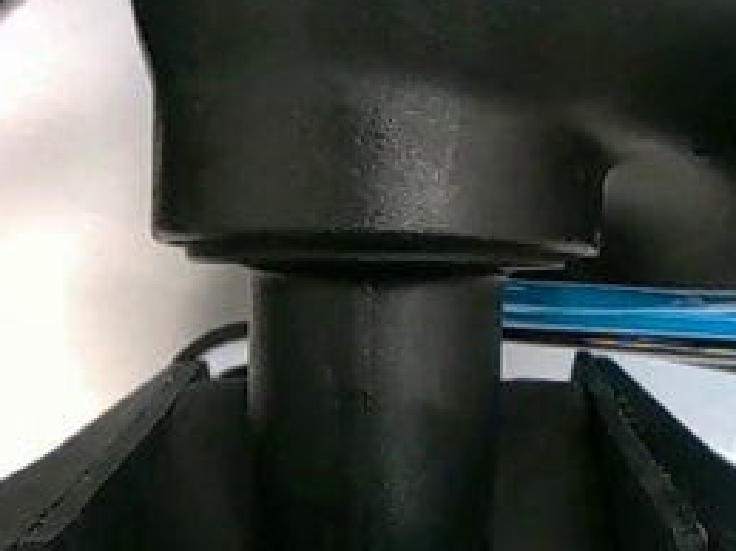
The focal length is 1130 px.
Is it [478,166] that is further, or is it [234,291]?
[234,291]

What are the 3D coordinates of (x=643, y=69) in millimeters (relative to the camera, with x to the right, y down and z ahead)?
(23, -18, 95)

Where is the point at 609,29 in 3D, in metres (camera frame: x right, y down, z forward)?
(0.020, -0.021, 0.093)

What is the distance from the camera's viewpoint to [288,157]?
9.1 cm

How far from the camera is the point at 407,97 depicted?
91mm

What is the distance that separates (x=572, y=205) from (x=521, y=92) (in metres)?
0.011

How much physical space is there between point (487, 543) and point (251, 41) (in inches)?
2.02

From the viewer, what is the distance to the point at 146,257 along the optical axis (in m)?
0.309

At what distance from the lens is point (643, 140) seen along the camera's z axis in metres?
0.100

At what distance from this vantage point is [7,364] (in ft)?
1.010

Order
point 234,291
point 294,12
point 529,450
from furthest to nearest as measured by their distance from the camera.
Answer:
point 234,291
point 529,450
point 294,12

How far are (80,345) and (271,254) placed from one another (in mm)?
223

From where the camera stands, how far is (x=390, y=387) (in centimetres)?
10.2

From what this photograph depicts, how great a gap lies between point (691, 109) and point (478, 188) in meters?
0.021

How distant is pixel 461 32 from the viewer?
9.1 cm

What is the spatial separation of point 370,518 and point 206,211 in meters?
0.031

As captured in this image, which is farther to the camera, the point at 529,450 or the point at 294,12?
the point at 529,450

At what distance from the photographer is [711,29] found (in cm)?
9.4

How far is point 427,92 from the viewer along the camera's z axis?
0.300ft

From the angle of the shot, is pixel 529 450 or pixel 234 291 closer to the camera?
pixel 529 450

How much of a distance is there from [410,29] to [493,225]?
0.017 metres

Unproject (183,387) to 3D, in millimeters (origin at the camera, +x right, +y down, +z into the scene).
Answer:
(-20, 12, 124)

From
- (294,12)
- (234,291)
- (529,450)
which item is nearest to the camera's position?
(294,12)
